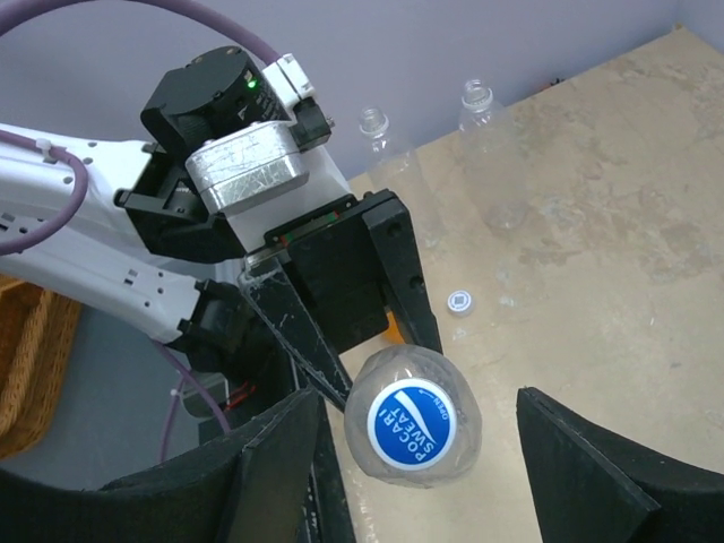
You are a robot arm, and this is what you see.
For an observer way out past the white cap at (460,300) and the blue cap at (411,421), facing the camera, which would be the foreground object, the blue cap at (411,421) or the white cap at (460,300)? the white cap
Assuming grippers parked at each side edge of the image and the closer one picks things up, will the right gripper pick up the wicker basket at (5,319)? no
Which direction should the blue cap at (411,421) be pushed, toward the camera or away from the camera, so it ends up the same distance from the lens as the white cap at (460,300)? away from the camera
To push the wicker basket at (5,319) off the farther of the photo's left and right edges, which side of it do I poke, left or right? left
